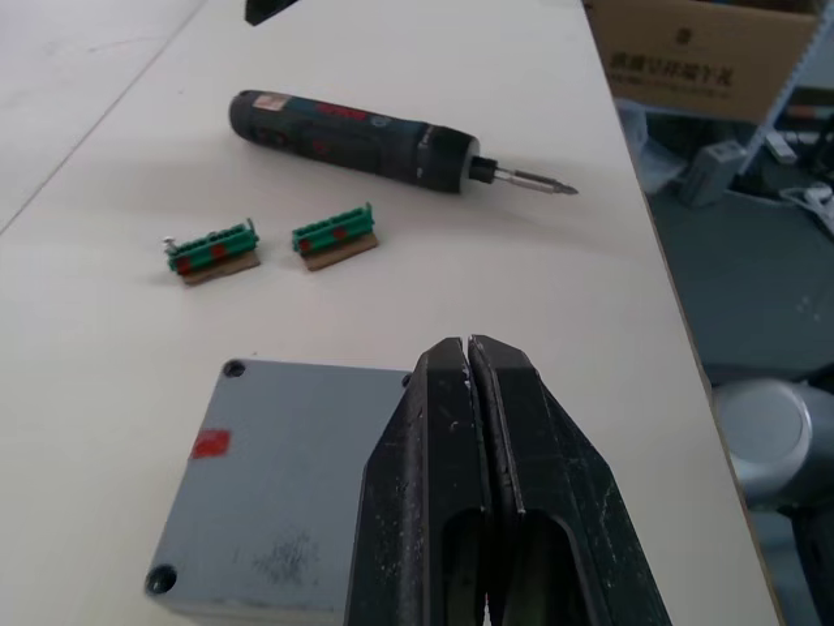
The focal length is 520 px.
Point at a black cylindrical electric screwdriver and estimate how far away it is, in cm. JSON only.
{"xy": [418, 153], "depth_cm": 30.4}
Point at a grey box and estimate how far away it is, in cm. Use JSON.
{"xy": [256, 544], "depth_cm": 13.9}
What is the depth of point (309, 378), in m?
0.173
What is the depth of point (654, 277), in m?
0.282
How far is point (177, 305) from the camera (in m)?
0.261
